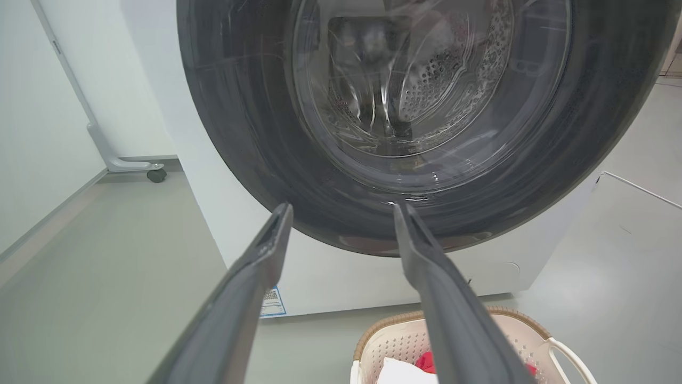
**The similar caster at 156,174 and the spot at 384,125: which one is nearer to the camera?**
the spot at 384,125

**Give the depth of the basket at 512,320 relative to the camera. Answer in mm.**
407 mm

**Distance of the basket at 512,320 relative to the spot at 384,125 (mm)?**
368 mm

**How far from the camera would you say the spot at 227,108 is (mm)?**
274 mm

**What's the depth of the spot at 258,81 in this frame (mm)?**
267 mm

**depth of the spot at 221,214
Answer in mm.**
391 mm

